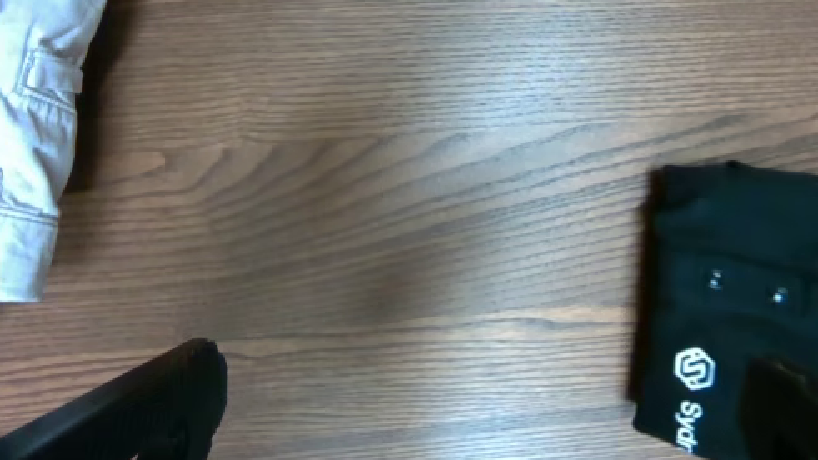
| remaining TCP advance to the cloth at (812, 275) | 7.9 in |
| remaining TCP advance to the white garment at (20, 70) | 6.2 in |
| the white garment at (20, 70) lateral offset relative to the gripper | 7.9 in left |
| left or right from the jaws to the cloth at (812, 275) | Right |
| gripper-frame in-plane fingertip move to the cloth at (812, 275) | 7.9 in right and 4.9 in down |
